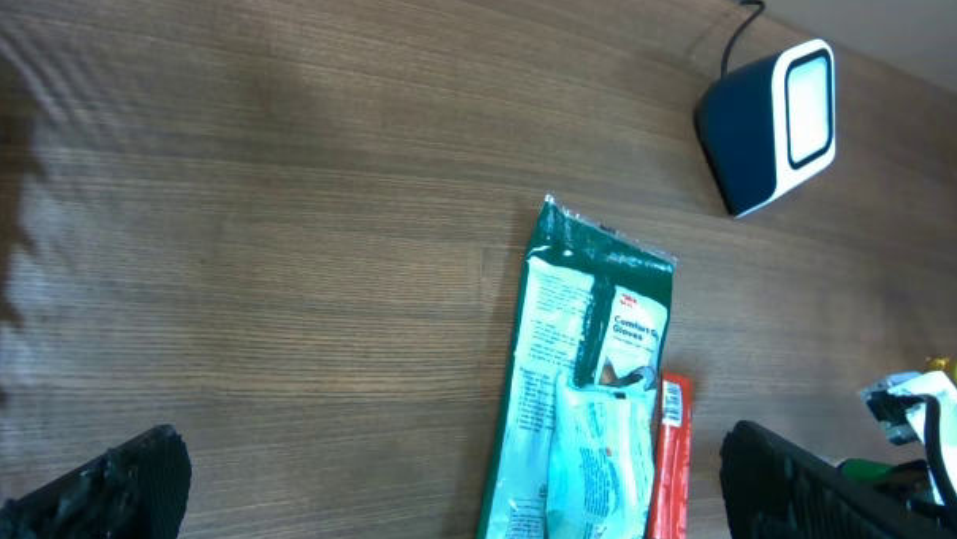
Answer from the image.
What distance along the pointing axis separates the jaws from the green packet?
0.262 metres.
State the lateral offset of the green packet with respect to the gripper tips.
My estimate is 0.102 metres right.
